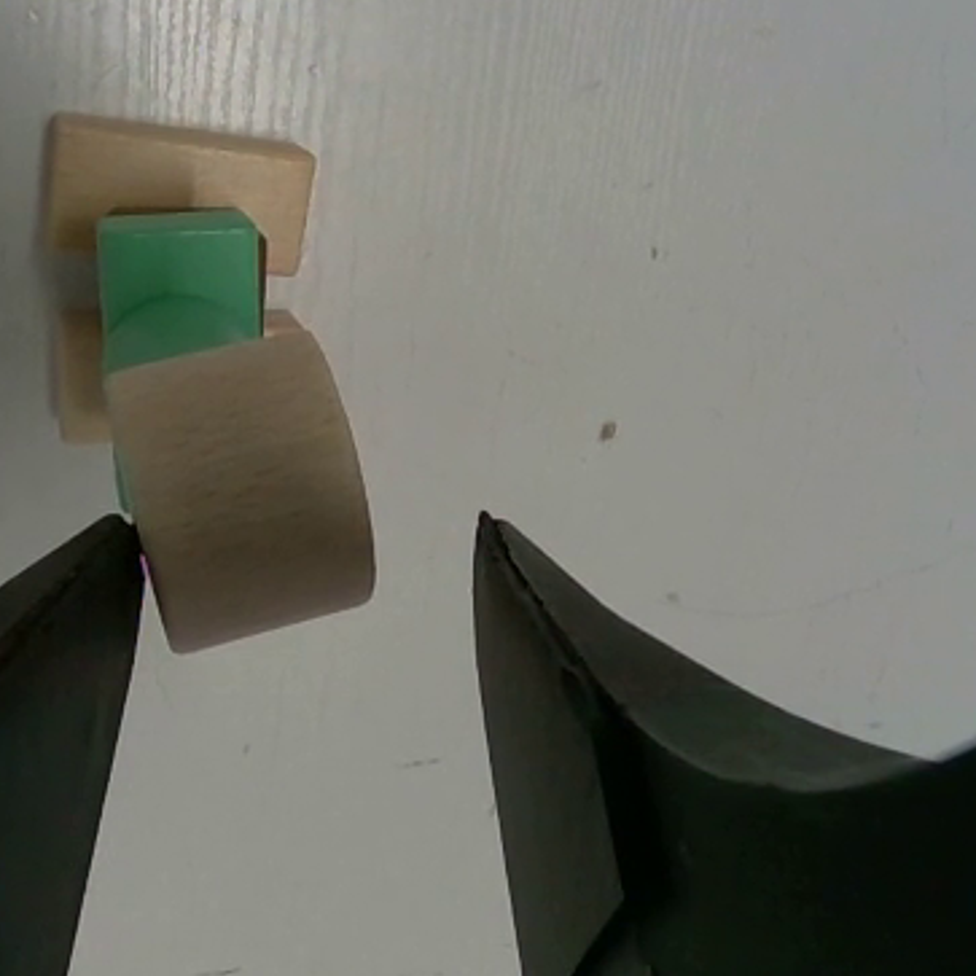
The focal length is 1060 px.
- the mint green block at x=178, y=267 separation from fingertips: 0.075 m
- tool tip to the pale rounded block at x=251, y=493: 0.017 m
